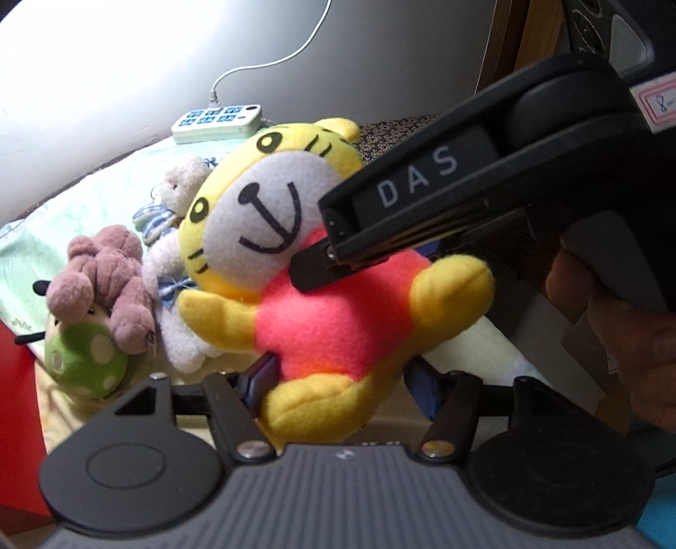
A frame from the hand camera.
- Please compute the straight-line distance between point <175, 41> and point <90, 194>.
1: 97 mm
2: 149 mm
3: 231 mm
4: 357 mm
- 4
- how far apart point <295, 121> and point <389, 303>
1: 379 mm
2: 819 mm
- 2
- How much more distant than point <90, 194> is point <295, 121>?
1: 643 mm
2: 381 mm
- 2
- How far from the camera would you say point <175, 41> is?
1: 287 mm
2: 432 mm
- 2
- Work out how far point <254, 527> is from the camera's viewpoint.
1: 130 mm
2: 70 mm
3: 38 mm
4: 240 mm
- 3
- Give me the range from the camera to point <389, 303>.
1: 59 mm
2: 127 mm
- 2
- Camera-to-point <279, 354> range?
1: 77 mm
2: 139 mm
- 2
